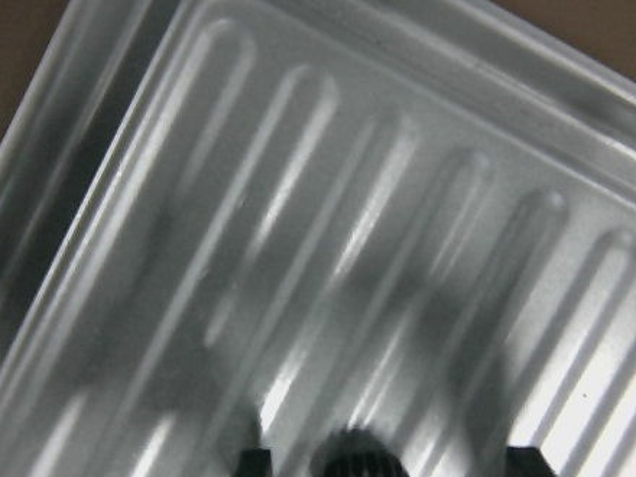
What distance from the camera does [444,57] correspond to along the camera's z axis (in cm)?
14.6

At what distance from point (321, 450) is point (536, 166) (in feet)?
0.266

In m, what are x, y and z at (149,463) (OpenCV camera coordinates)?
(-0.038, 0.051, 0.154)

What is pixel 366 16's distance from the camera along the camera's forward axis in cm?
14.4

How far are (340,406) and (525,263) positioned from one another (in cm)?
5.3

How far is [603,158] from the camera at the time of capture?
14.8 centimetres

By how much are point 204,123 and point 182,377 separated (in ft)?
0.187

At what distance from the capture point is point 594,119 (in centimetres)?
14.6

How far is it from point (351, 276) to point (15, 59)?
8.7cm

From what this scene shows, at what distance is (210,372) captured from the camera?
15.2 centimetres

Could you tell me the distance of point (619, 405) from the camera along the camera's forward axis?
0.154 meters

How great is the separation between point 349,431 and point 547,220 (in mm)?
66

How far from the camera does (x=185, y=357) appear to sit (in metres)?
0.152

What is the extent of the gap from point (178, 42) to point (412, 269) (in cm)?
7.1

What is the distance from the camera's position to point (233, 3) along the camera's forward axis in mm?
145

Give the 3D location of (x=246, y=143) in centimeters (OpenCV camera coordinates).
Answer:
(-1.6, -2.1, 14.8)

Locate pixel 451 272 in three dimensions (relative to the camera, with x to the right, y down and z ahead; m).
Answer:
(0.030, 0.008, 0.151)

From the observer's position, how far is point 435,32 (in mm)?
144
